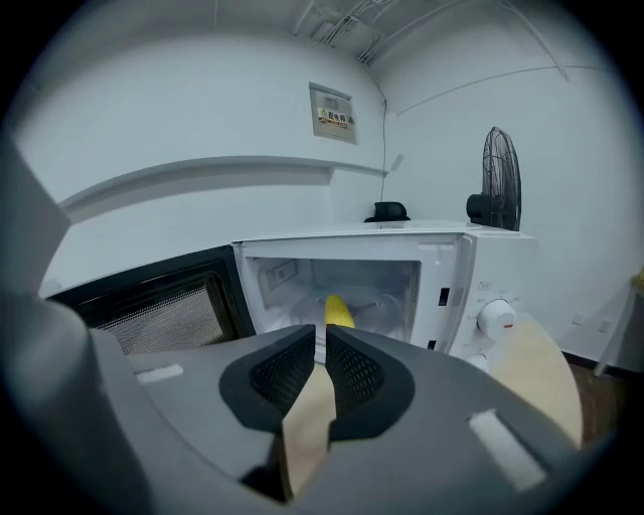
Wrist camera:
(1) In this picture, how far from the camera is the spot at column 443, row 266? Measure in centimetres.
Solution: 14.2 cm.
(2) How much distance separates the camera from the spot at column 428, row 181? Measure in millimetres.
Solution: 1120 mm.
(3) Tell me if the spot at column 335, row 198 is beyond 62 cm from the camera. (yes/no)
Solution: Yes.
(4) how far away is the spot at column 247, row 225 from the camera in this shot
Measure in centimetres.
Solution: 99.6 cm.
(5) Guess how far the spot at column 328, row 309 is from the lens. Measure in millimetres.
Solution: 305 mm.
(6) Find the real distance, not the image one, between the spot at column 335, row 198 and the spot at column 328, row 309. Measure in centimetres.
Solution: 110.7 cm.
